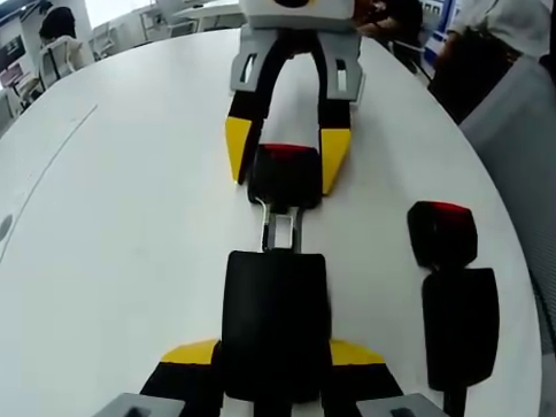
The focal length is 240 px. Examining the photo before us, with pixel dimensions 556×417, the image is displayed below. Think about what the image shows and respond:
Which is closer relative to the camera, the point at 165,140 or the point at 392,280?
the point at 392,280

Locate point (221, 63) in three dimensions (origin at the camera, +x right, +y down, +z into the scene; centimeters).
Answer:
(-9.5, -25.2, 36.0)

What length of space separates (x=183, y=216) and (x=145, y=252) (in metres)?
0.04

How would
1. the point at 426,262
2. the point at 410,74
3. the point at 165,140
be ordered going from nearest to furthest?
the point at 426,262 < the point at 165,140 < the point at 410,74

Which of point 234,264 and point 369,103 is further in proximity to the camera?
point 369,103

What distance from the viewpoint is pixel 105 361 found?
103 millimetres

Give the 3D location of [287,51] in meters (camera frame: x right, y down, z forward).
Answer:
(0.009, -0.136, 0.178)

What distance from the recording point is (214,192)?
0.602 feet

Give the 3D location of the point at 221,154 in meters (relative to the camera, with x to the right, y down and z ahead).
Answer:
(-0.050, -0.049, 0.210)

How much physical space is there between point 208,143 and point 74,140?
229mm

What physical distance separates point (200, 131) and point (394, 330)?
0.24 meters

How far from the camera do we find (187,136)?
0.23 meters

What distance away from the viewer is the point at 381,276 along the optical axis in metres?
0.14

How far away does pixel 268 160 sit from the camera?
0.17 m

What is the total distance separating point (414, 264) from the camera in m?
0.15

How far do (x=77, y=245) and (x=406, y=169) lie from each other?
30.0cm

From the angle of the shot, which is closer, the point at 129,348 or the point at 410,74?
the point at 129,348

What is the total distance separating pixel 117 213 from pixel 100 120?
0.21 meters

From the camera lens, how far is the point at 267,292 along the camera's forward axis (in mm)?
106

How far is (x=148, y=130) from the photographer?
240 mm

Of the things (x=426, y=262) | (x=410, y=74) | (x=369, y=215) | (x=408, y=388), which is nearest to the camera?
(x=408, y=388)

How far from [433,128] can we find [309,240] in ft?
0.79

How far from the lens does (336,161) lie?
16.4cm
